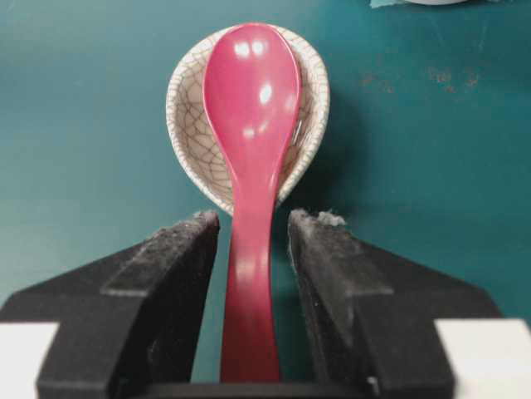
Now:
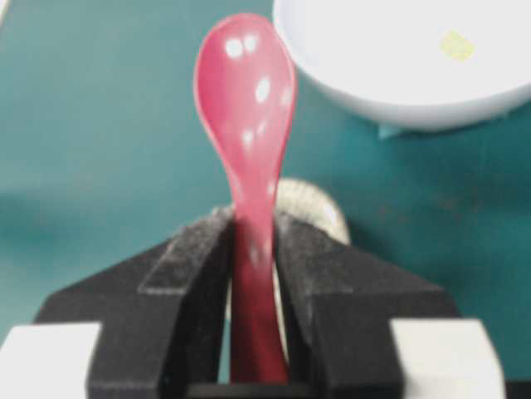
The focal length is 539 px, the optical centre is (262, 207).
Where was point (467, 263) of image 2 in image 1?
[459, 136]
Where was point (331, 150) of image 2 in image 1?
[315, 15]
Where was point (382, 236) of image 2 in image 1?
[365, 104]
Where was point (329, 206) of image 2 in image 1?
[312, 52]
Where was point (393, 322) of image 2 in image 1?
on the gripper
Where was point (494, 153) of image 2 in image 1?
[497, 30]
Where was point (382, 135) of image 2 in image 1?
[374, 4]
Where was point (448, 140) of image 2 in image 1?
[447, 15]
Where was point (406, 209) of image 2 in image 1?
[395, 79]
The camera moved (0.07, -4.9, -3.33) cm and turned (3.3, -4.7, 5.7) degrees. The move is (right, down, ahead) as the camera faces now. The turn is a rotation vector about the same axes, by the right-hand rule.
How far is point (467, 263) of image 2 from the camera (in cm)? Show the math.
Same point in image 1: (459, 136)
Lens distortion: small
With the camera's turn undone = (459, 136) rotated by (-3.3, 4.7, -5.7) degrees = (502, 144)
Disparity in y = 144 - 263 = -119 px
Pixels from centre = 144 - 207 = -63 px
Depth = (focal length · move down - pixels from centre · move ahead) / disparity = (539 · (-4.9) - (-63) · (-3.33)) / (-119) = (-2641.1 - 209.79) / (-119) = -2850.89 / (-119) = 24.0 cm
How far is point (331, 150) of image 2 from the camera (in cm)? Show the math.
Same point in image 1: (315, 15)
Lens distortion: small
With the camera's turn undone = (315, 15) rotated by (-3.3, 4.7, -5.7) degrees = (341, 41)
Disparity in y = 41 - 150 = -109 px
Pixels from centre = 41 - 207 = -166 px
Depth = (focal length · move down - pixels from centre · move ahead) / disparity = (539 · (-4.9) - (-166) · (-3.33)) / (-109) = (-2641.1 - 552.78) / (-109) = -3193.88 / (-109) = 29.3 cm
